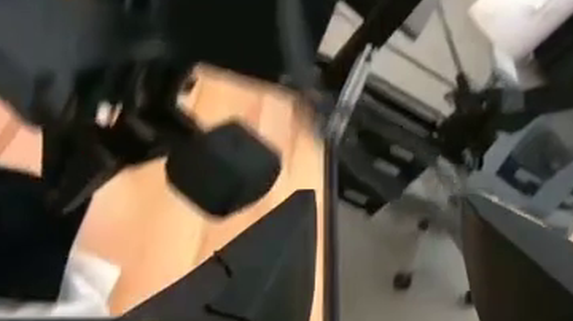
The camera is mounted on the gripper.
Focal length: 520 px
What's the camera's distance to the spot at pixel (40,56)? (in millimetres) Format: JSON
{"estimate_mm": 215}

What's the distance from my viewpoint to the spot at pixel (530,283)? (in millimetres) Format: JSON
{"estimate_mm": 73}

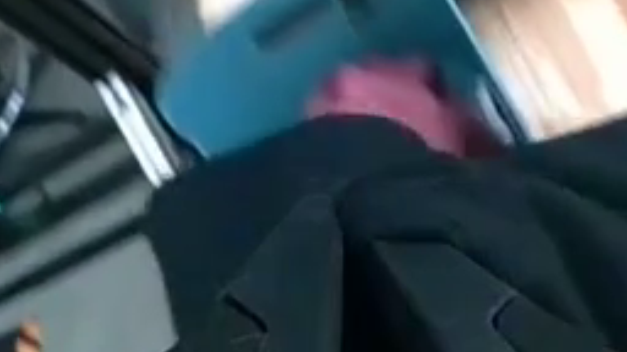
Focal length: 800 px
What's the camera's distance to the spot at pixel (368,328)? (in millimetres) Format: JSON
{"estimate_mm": 94}

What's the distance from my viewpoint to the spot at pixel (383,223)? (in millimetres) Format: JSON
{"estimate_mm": 96}

